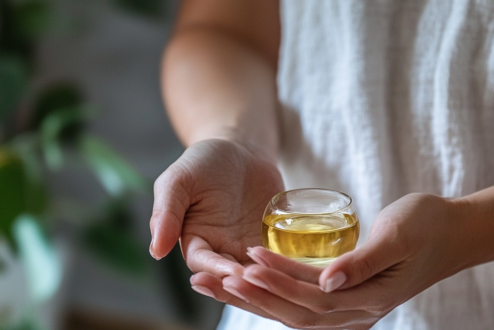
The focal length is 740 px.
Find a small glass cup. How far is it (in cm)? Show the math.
Location: (310, 226)
Edges: (263, 225), (358, 226)
Span in the image = sqrt((358 - 263)^2 + (226 - 225)^2) = 95 px
Real span ≈ 6.5 cm
Distance from the camera = focal length * real span / span in the image = 740 * 6.5 / 95 = 50.6 cm
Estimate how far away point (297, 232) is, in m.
0.488
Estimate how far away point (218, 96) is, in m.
0.641
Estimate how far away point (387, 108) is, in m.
0.600
